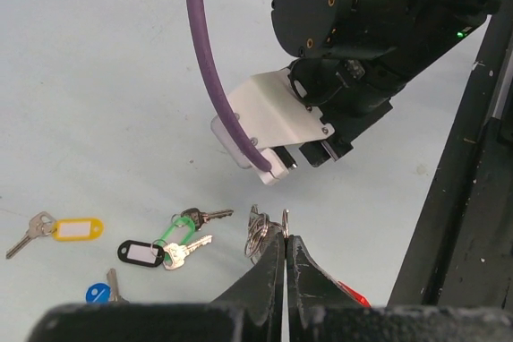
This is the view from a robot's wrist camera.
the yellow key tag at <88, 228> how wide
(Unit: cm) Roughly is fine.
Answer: About 2 cm
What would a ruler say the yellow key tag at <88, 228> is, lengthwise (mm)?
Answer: About 47 mm
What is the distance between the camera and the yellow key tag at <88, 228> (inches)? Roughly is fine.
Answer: About 13 in
